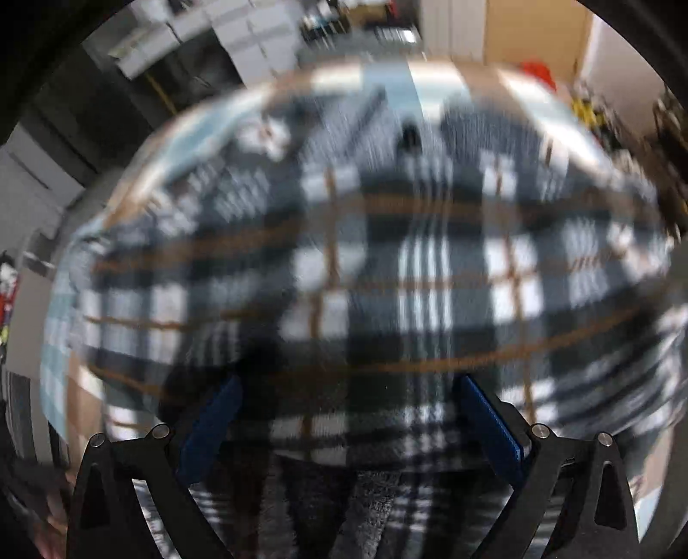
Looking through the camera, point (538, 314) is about 0.100 metres away.
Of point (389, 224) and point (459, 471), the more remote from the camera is point (389, 224).
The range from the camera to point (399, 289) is 0.113 metres.
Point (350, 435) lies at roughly 0.097 metres from the camera.
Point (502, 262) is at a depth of 0.111 metres.
